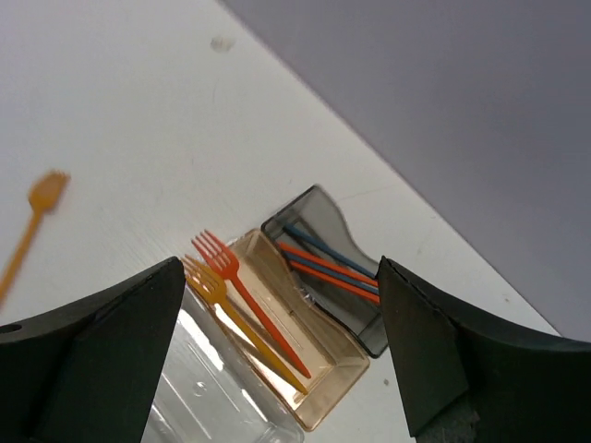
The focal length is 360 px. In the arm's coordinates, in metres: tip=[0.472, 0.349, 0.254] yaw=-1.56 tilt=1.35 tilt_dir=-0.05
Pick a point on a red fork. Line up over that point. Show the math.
Red fork: at (256, 308)
Where the gripper would land: (229, 334)
Error right in the picture ≈ 0.022 m
Error up in the picture ≈ 0.025 m
Picture right, in the arm's axes = (cos(yaw), sin(yaw)) = (cos(-1.56), sin(-1.56)) = (0.011, -1.000)
Picture up, in the arm's axes = (-sin(yaw), cos(yaw)) = (1.000, 0.011)
Move = error right × picture right + error up × picture up = 0.022 × (0.011, -1.000) + 0.025 × (1.000, 0.011) = (0.025, -0.022) m
New position = tip + move = (0.472, 0.349) + (0.025, -0.022) = (0.497, 0.327) m
Length of the move = √(0.025² + (-0.022)²) = 0.033 m
Lined up to begin with (within 0.02 m)? 0.033 ≥ 0.02, so no
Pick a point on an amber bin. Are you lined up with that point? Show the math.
Amber bin: at (337, 389)
Where the gripper would land: (229, 334)
Error right in the picture ≈ 0.098 m
Error up in the picture ≈ -0.041 m
Picture right, in the arm's axes = (cos(yaw), sin(yaw)) = (cos(-1.56), sin(-1.56)) = (0.011, -1.000)
Picture up, in the arm's axes = (-sin(yaw), cos(yaw)) = (1.000, 0.011)
Move = error right × picture right + error up × picture up = 0.098 × (0.011, -1.000) + (-0.041) × (1.000, 0.011) = (-0.040, -0.098) m
New position = tip + move = (0.472, 0.349) + (-0.040, -0.098) = (0.432, 0.251) m
Length of the move = √((-0.040)² + (-0.098)²) = 0.106 m
Lined up (within 0.02 m)? 0.106 ≥ 0.02, so no
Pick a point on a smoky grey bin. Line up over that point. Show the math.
Smoky grey bin: at (314, 197)
Where the gripper would land: (229, 334)
Error right in the picture ≈ 0.076 m
Error up in the picture ≈ 0.143 m
Picture right, in the arm's axes = (cos(yaw), sin(yaw)) = (cos(-1.56), sin(-1.56)) = (0.011, -1.000)
Picture up, in the arm's axes = (-sin(yaw), cos(yaw)) = (1.000, 0.011)
Move = error right × picture right + error up × picture up = 0.076 × (0.011, -1.000) + 0.143 × (1.000, 0.011) = (0.144, -0.074) m
New position = tip + move = (0.472, 0.349) + (0.144, -0.074) = (0.616, 0.275) m
Length of the move = √(0.144² + (-0.074)²) = 0.162 m
Lined up to begin with (within 0.02 m)? 0.162 ≥ 0.02, so no
